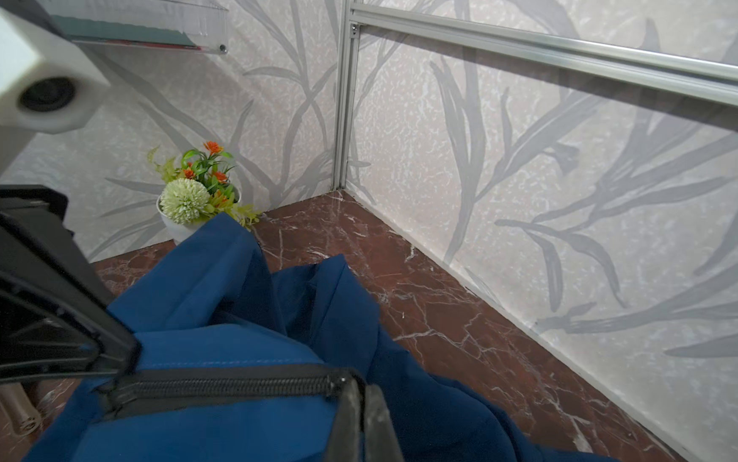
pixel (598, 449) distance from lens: 381 millimeters
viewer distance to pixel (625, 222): 406 millimeters
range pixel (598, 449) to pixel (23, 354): 561 millimeters
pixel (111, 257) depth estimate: 516 millimeters
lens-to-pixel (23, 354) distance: 111 millimeters
